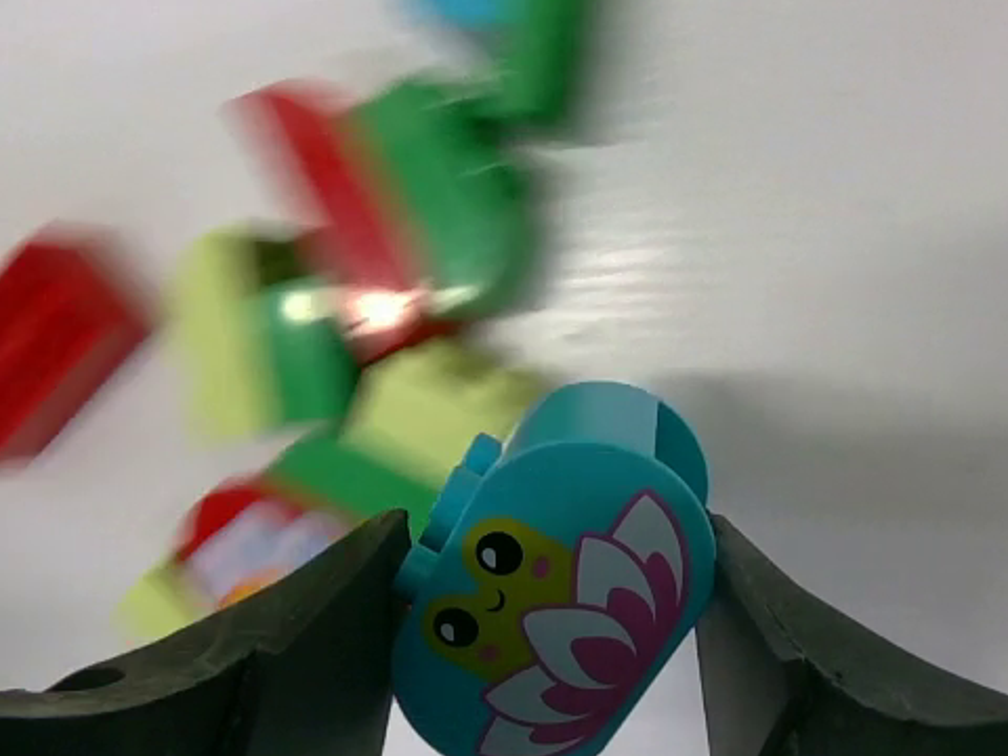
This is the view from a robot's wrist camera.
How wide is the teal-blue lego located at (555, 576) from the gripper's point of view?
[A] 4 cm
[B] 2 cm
[A] 4 cm
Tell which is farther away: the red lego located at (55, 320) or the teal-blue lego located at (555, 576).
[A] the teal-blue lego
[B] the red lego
[B] the red lego
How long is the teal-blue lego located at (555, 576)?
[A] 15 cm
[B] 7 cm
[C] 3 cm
[B] 7 cm
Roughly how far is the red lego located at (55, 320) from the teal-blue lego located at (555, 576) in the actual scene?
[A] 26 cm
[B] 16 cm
[B] 16 cm
